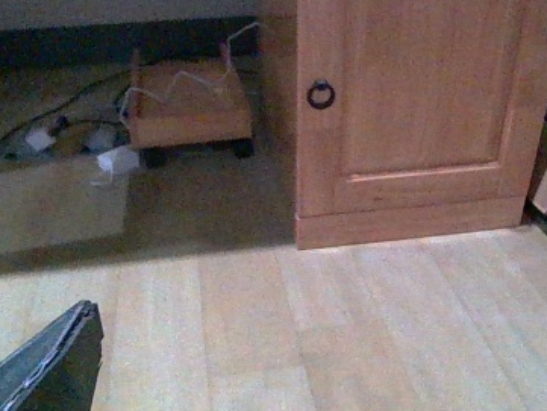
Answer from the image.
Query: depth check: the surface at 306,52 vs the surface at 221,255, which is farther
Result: the surface at 221,255
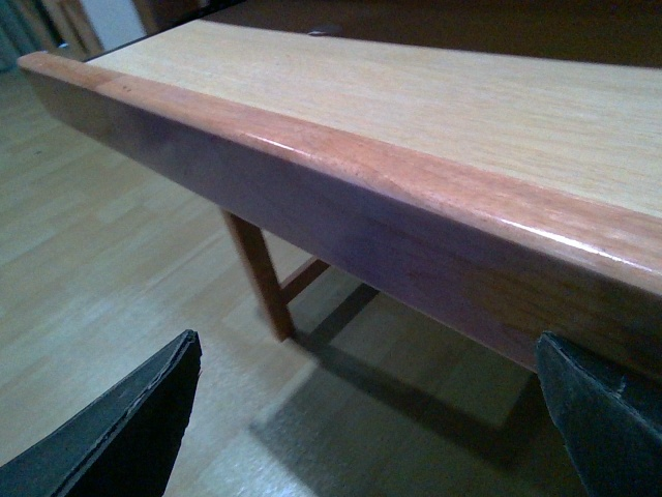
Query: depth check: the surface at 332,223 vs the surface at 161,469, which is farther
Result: the surface at 332,223
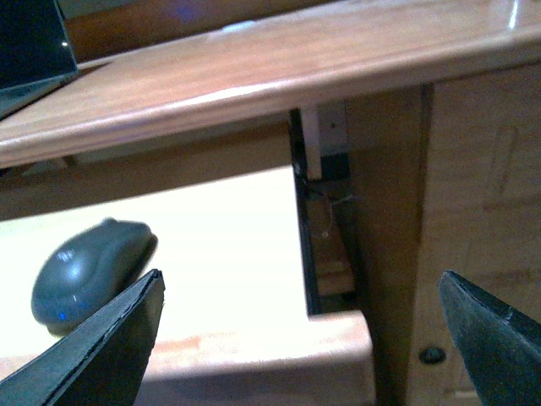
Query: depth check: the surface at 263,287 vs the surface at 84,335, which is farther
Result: the surface at 263,287
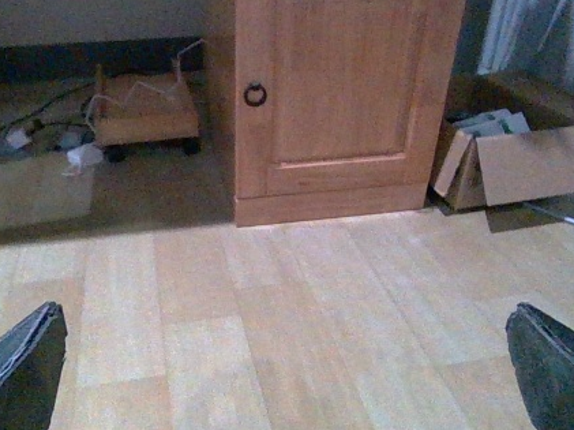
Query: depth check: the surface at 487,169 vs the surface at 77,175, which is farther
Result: the surface at 77,175
